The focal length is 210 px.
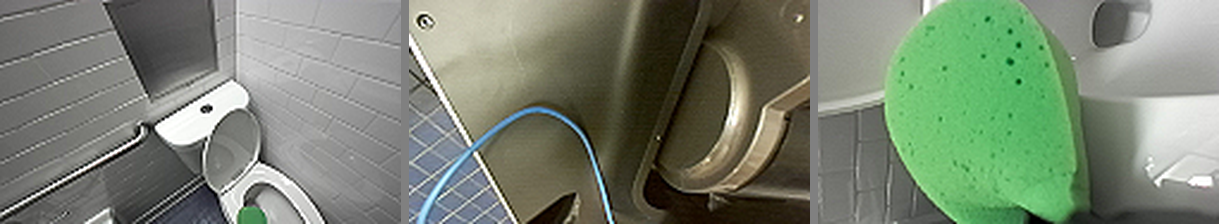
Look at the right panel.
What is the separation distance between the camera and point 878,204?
640 mm

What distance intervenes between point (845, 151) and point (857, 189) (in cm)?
12.8

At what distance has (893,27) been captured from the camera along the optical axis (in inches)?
10.33

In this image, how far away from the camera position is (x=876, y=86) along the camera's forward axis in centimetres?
26.8

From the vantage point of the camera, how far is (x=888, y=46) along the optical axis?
265 millimetres

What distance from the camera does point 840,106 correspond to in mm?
248

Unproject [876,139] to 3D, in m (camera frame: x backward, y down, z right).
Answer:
(-0.575, 0.071, -0.378)

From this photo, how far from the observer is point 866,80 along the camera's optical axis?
0.863 ft

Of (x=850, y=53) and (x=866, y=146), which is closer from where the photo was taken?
(x=850, y=53)

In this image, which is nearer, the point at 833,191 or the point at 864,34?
the point at 864,34

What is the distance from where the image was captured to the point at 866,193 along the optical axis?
608mm

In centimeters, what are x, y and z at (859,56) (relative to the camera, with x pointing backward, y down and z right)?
(-25.6, -7.2, -18.9)

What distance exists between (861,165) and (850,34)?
461mm

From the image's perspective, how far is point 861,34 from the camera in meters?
0.253

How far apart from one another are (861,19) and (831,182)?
19.89 inches

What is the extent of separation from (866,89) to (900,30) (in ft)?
0.287

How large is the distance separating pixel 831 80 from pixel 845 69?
0.74 inches

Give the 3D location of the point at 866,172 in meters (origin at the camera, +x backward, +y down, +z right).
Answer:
(-0.589, 0.168, -0.415)

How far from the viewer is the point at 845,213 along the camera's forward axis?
0.589 metres

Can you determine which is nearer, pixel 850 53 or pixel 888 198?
pixel 850 53

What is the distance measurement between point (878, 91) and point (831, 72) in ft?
0.171
